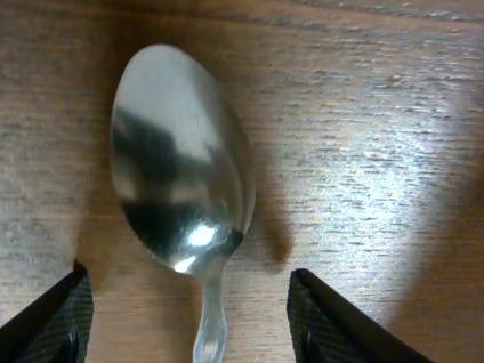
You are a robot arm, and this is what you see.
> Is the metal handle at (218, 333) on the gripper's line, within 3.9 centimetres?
Yes
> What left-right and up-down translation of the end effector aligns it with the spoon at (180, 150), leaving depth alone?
0.1 centimetres to the left, 4.5 centimetres up
